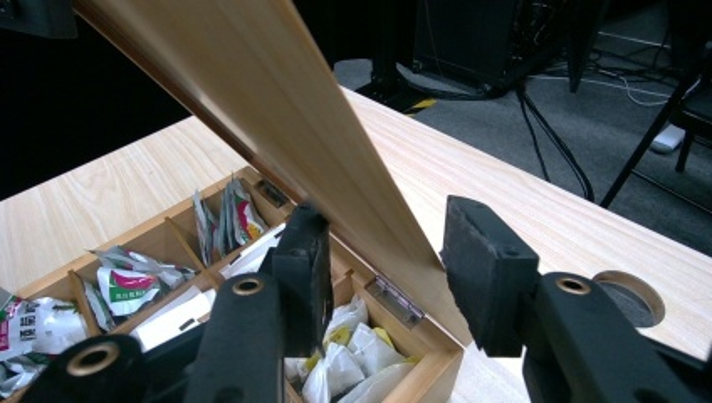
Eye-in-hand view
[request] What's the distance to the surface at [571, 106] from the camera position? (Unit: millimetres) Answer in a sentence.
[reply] The distance between the lens and the surface at [571, 106] is 1574 mm.
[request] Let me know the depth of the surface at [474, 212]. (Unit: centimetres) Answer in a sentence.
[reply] In this image, the depth of the surface at [474, 212] is roughly 9.1 cm.
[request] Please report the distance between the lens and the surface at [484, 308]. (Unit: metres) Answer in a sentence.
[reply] The surface at [484, 308] lies at roughly 0.076 m from the camera.
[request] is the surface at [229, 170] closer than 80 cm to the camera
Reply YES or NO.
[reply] YES
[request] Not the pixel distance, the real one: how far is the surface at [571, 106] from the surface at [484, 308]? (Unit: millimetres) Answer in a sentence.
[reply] The actual distance between the surface at [571, 106] and the surface at [484, 308] is close to 1806 mm.
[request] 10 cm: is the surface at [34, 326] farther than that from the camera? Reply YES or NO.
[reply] YES
